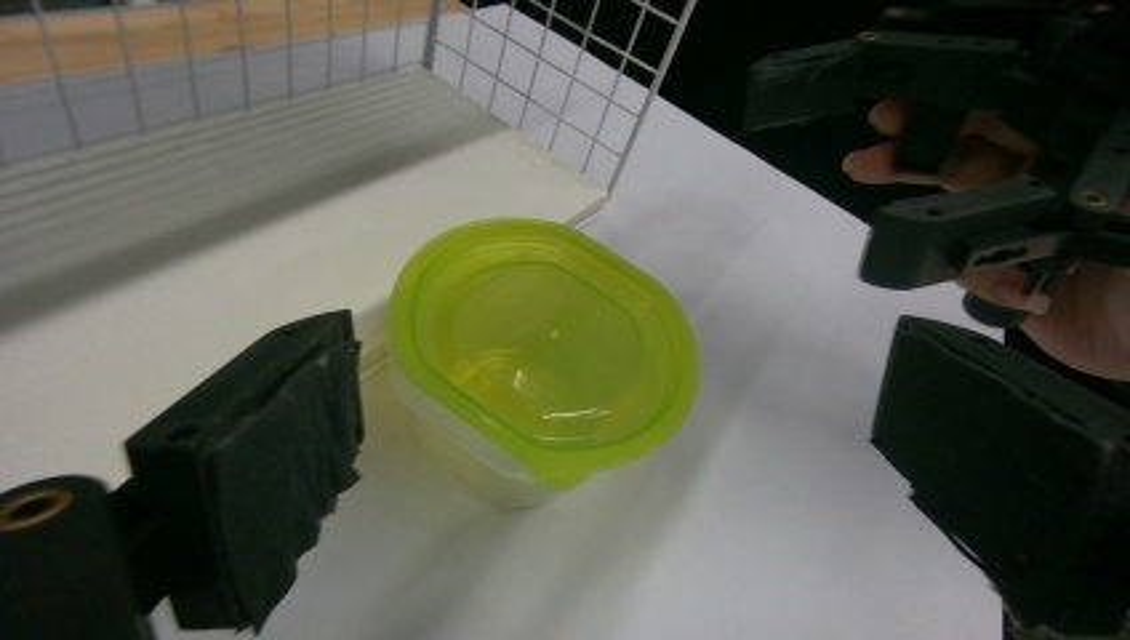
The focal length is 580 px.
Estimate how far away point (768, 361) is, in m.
0.316
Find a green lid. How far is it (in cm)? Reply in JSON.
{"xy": [542, 340], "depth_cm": 20.0}
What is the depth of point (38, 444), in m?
0.165
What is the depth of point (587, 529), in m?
0.217
